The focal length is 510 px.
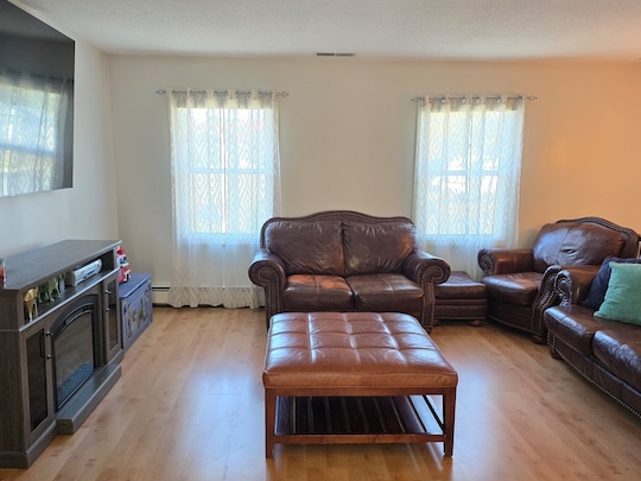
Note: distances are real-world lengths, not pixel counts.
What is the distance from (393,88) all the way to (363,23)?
1.46 m

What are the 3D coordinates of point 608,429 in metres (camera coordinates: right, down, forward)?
(1.56, 1.03, 2.83)

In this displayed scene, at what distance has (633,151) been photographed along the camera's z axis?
5125mm

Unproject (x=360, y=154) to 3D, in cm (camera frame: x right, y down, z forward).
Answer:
(38, -83, 502)

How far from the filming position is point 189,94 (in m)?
4.73

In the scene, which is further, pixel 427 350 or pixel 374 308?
pixel 374 308

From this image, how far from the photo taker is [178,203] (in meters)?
4.84

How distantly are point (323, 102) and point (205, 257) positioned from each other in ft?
6.16

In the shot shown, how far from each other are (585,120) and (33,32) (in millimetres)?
4733

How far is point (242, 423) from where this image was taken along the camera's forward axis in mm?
2799

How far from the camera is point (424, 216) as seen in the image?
5044 mm

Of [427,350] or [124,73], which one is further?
[124,73]

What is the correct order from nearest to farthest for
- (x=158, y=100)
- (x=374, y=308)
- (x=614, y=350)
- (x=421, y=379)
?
(x=421, y=379) → (x=614, y=350) → (x=374, y=308) → (x=158, y=100)

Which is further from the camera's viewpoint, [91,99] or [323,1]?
[91,99]

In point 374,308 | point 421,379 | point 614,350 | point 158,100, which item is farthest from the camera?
point 158,100

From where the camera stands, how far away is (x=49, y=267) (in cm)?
267

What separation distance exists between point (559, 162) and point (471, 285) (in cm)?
164

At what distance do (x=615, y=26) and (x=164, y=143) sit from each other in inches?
149

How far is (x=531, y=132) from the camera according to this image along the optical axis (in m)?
5.07

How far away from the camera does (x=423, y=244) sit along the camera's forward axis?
512 cm

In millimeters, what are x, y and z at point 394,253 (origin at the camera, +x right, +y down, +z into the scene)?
(683, 121, 4762)

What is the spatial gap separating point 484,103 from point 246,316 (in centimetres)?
302

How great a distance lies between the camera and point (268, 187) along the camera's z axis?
16.1ft
